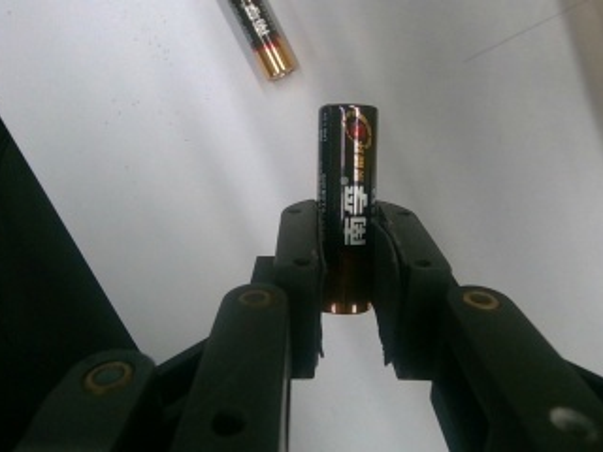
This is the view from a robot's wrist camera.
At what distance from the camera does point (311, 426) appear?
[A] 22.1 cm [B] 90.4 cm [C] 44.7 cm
A
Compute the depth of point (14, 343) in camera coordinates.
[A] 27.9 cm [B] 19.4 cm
A
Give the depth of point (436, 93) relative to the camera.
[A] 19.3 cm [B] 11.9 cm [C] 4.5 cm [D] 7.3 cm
A
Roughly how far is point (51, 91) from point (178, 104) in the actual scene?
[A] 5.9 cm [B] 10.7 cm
A
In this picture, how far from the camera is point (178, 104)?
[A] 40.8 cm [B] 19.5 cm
B
